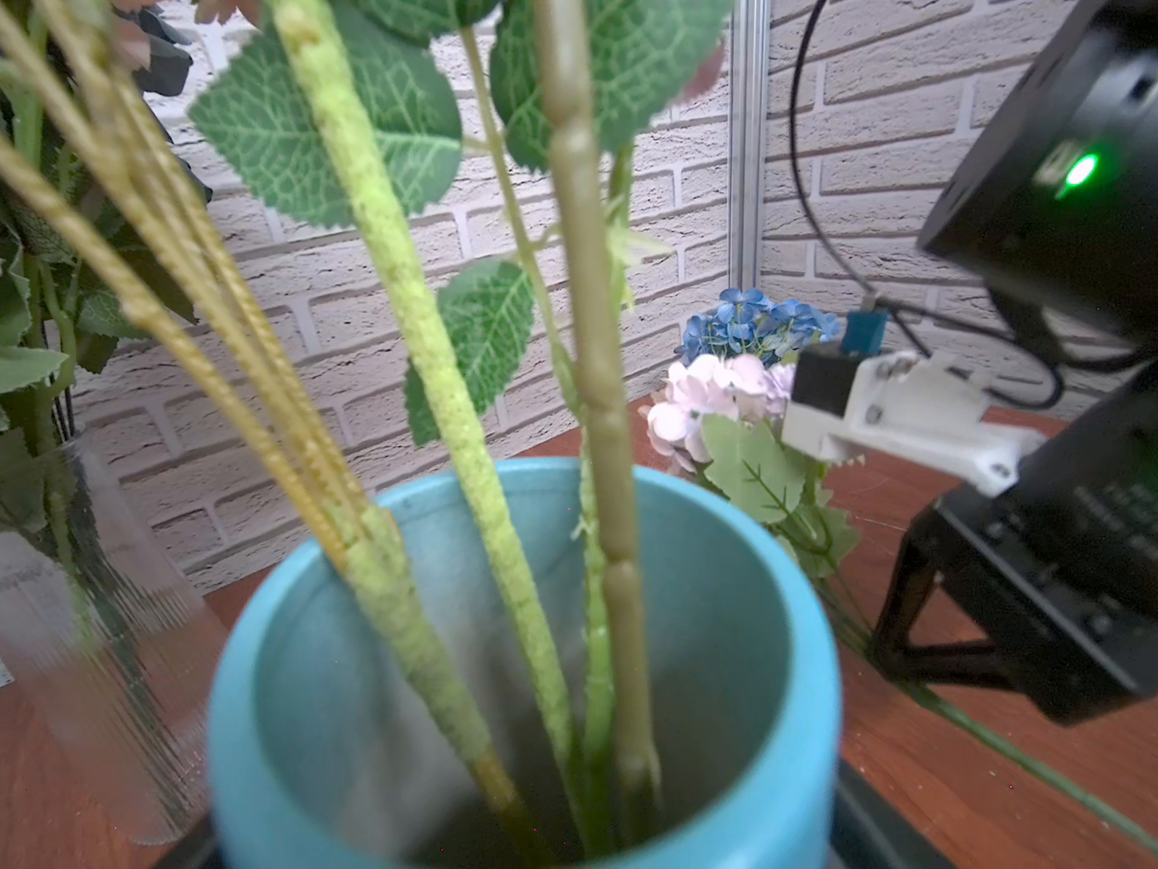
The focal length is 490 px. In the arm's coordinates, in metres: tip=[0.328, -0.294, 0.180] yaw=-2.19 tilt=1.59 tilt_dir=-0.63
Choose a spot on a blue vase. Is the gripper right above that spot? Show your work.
Blue vase: pixel (808, 678)
Spot straight below the gripper: (552, 724)
Gap right in the image ≈ 0.035 m
Gap up in the image ≈ -0.024 m, after correcting for the viewing angle (in raw pixels, the point is above the landing spot)
Image right, in the arm's axes = (cos(yaw), sin(yaw)) = (cos(-2.19), sin(-2.19)) = (-0.580, -0.814)
Image up, in the arm's axes = (-sin(yaw), cos(yaw)) = (0.814, -0.580)
Move = gap right * image right + gap up * image up = 0.035 * (-0.580, -0.814) + (-0.024) * (0.814, -0.580) = (-0.040, -0.015) m
New position = tip + move = (0.328, -0.294) + (-0.040, -0.015) = (0.288, -0.309) m
Length of the move = sqrt((-0.040)^2 + (-0.015)^2) = 0.043 m
Lined up (within 0.02 m)? 0.043 >= 0.02, so no
